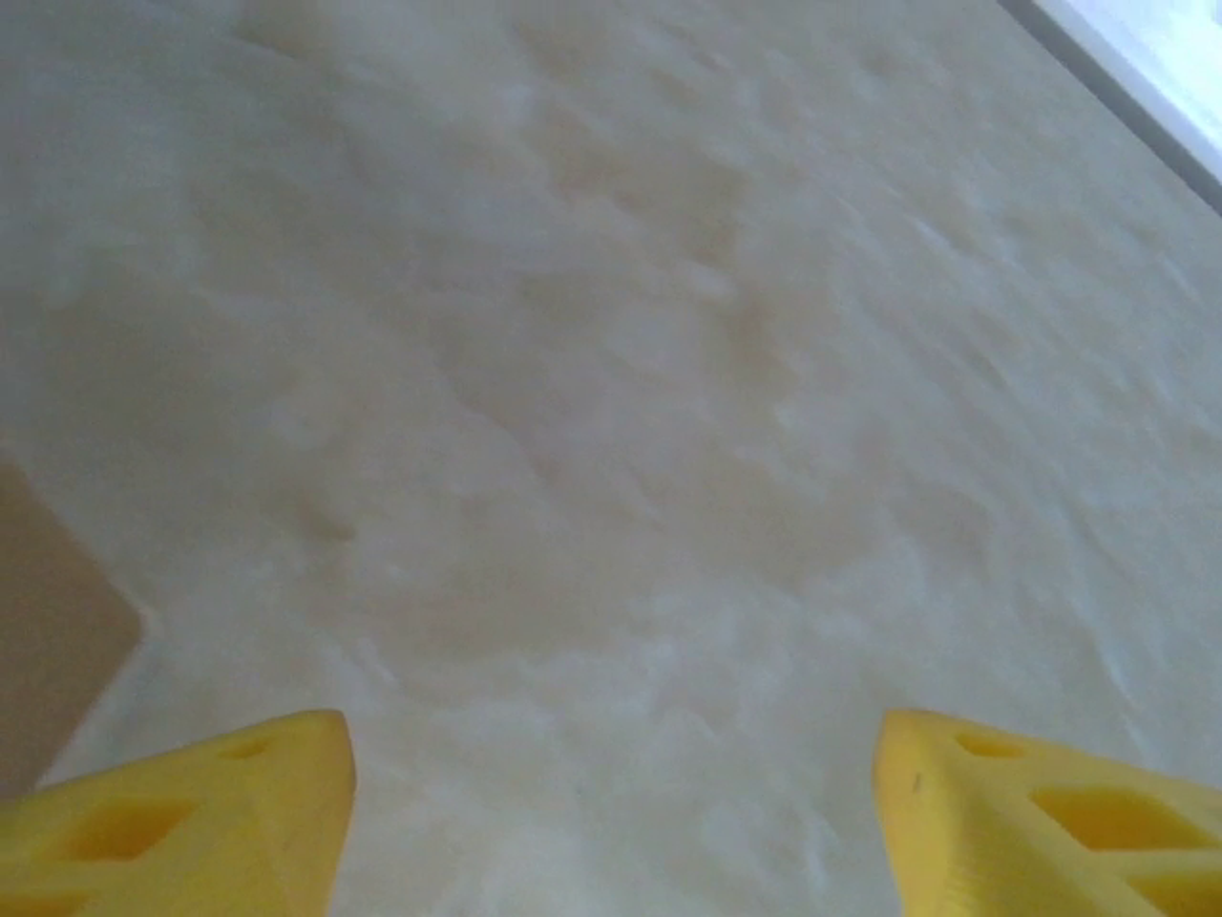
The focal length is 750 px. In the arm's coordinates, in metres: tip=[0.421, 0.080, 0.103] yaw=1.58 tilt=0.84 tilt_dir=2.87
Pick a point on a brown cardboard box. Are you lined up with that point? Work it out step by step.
Brown cardboard box: pixel (58, 677)
Spot straight below the gripper: (498, 746)
Error right in the picture ~ -0.090 m
Error up in the picture ~ 0.013 m
Picture right, in the arm's axes = (cos(yaw), sin(yaw)) = (cos(1.58), sin(1.58)) = (-0.009, 1.000)
Picture up, in the arm's axes = (-sin(yaw), cos(yaw)) = (-1.000, -0.009)
Move = error right * picture right + error up * picture up = -0.090 * (-0.009, 1.000) + 0.013 * (-1.000, -0.009) = (-0.012, -0.090) m
Goal = tip + move = (0.421, 0.080) + (-0.012, -0.090) = (0.409, -0.010) m
Length of the move = sqrt((-0.012)**2 + (-0.090)**2) = 0.091 m
Lined up (within 0.02 m)? 0.091 >= 0.02, so no
